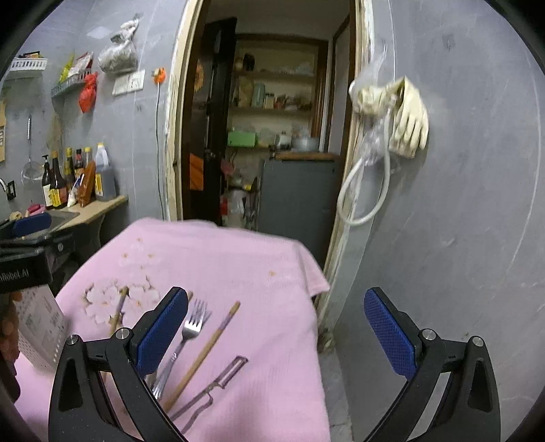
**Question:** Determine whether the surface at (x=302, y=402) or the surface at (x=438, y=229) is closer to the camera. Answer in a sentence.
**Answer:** In the depth comparison of the surface at (x=302, y=402) and the surface at (x=438, y=229), the closer one is the surface at (x=302, y=402).

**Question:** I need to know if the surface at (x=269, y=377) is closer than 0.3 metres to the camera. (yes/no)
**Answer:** Yes.

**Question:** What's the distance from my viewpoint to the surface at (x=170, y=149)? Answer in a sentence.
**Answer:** The distance between the lens and the surface at (x=170, y=149) is 0.705 metres.

